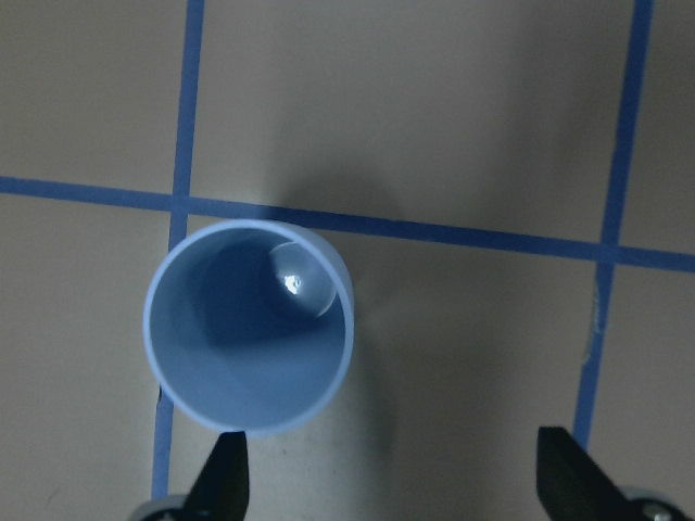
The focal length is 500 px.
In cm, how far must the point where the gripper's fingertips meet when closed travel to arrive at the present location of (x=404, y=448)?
11.7

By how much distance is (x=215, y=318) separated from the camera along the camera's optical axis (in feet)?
0.766

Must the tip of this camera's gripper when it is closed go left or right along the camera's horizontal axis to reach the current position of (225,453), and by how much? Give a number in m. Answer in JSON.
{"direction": "left", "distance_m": 0.045}

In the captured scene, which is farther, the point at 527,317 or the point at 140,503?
the point at 140,503

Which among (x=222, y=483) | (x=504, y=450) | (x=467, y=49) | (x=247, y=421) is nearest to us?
(x=222, y=483)

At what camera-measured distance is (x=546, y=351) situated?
0.841 feet

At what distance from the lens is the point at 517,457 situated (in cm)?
26.4

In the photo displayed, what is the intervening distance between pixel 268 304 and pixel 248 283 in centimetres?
1.6

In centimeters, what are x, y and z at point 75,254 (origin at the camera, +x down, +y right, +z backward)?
(-0.3, -14.8, -26.9)

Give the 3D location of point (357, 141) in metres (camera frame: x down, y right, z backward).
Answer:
(-0.059, 0.003, -0.251)

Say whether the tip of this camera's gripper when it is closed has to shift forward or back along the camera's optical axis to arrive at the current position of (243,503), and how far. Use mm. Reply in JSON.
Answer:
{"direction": "back", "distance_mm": 20}

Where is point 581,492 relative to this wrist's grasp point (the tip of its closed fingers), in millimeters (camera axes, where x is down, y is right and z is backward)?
(-4, 41, 44)

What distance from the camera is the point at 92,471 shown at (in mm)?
283

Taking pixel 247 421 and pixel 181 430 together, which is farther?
pixel 181 430

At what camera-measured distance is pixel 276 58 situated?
0.250 meters

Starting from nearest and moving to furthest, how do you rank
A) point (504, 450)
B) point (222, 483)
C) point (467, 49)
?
point (222, 483)
point (467, 49)
point (504, 450)

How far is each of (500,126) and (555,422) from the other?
0.506 ft

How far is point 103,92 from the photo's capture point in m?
0.258

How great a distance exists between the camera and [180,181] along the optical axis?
0.262 meters

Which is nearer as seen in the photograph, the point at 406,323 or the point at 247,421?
the point at 247,421

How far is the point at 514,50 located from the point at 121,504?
0.320 m

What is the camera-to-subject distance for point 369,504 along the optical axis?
27.3 cm

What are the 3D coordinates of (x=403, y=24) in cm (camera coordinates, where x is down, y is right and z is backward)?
(-11.4, 2.5, -24.4)

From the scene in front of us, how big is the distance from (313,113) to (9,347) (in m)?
0.212

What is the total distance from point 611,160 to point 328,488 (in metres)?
0.225

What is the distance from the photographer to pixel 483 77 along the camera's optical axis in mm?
244

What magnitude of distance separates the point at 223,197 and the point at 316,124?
0.061 m
